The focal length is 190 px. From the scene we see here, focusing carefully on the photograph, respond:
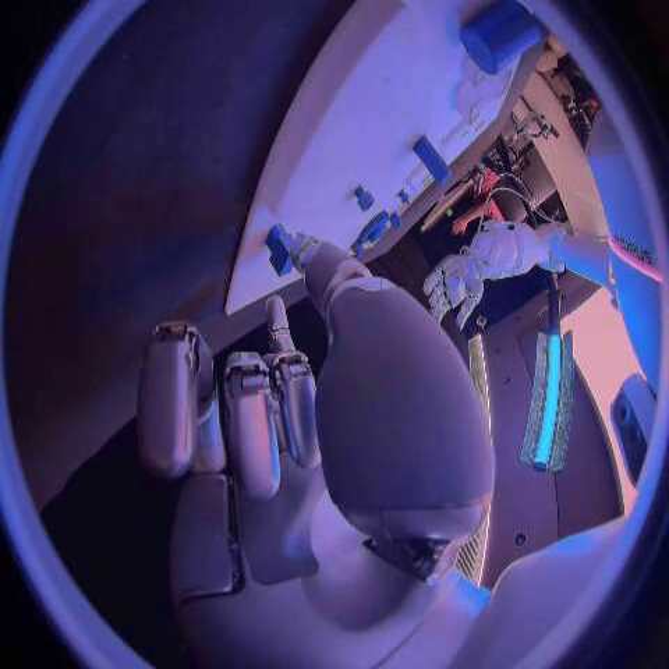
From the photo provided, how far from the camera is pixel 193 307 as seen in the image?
0.431 feet

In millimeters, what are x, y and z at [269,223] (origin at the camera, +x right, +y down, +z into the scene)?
(-42, -62, 119)

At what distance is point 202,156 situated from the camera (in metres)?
0.057

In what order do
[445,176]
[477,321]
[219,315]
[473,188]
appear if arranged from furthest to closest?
[477,321], [473,188], [219,315], [445,176]

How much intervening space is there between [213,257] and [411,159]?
0.197 metres

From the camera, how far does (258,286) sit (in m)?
0.186

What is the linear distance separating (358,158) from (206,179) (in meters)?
0.091

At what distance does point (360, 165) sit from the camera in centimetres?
11.0

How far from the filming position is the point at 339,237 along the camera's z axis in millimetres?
239

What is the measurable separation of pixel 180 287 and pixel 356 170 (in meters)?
0.139

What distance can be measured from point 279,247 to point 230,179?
0.172 feet

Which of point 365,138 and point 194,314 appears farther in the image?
point 194,314

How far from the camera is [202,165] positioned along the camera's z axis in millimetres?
60

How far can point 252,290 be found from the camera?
0.183 m

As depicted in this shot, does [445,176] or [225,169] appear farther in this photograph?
[445,176]

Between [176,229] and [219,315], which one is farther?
[219,315]

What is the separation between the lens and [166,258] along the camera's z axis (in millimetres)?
79

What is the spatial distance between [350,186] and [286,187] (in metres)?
0.063

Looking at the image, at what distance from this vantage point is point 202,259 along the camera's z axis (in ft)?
0.345

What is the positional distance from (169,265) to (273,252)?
2.83 inches

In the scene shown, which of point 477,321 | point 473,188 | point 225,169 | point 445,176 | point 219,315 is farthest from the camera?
point 477,321

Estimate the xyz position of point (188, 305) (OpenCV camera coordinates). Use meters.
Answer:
(-0.113, -0.018, 0.126)

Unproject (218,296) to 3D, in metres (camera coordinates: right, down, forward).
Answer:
(-0.100, -0.027, 0.151)
